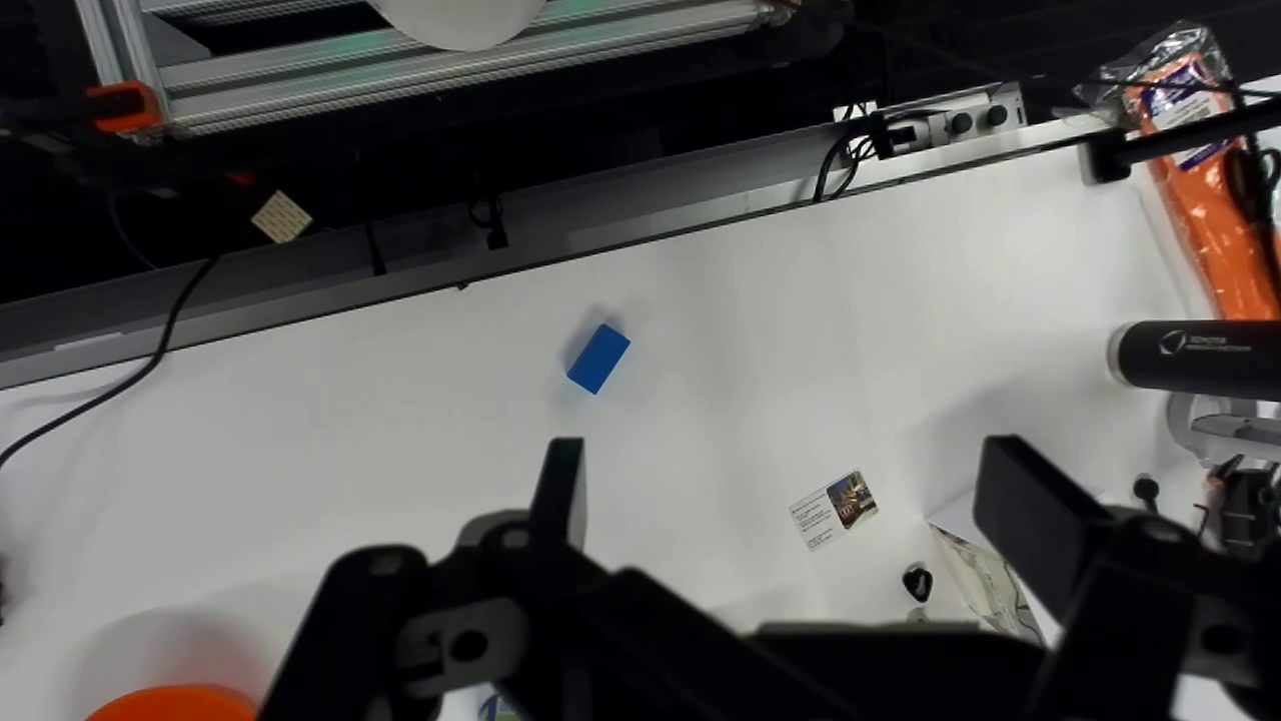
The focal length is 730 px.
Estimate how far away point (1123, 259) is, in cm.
77.5
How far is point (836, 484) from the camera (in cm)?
74.5
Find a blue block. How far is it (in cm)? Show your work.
Location: (597, 358)
Edge pixels: (580, 385), (616, 331)
Size in the image = √((616 - 580)² + (385 - 331)²) = 65 px
Real size ≈ 6.0 cm
Depth = focal length · real size / size in the image = 730 · 6.0 / 65 = 67.4 cm
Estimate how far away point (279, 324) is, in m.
0.663
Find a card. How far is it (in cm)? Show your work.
Location: (838, 507)
Edge pixels: (799, 529), (869, 491)
Size in the image = √((869 - 799)² + (529 - 491)²) = 80 px
Real size ≈ 8.2 cm
Depth = focal length · real size / size in the image = 730 · 8.2 / 80 = 74.8 cm
